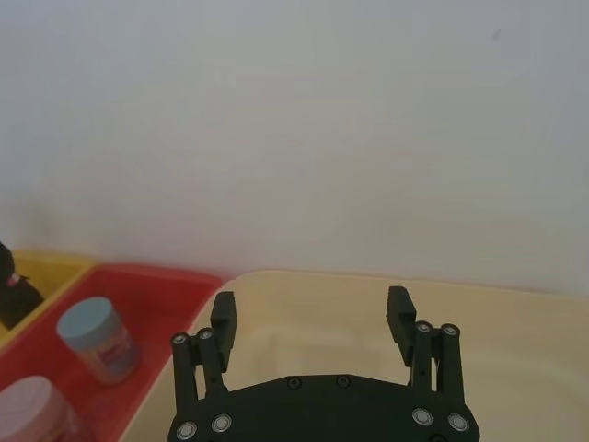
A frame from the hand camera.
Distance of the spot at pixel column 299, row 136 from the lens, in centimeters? 29.9cm
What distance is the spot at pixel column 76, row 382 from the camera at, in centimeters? 37.8cm
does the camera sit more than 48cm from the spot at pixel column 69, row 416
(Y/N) N
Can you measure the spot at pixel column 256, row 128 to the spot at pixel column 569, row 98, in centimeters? 22.2cm
